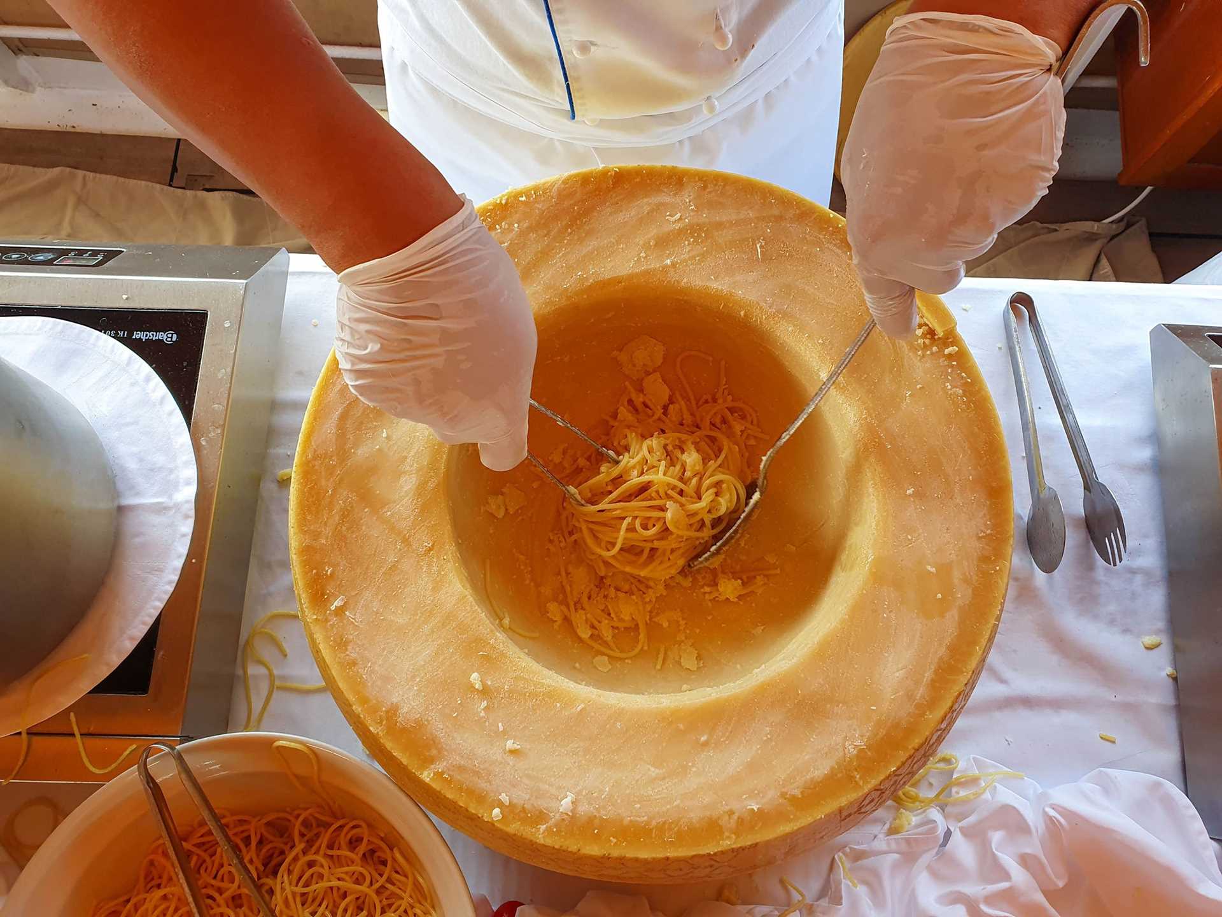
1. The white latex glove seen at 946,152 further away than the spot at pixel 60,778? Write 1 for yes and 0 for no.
0
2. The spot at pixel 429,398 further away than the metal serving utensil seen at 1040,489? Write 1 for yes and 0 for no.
0
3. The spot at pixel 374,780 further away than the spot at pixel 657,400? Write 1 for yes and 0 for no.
0
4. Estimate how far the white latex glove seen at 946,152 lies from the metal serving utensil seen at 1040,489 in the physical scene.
29.7 cm
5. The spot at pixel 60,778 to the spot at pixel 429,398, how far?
35.0 cm
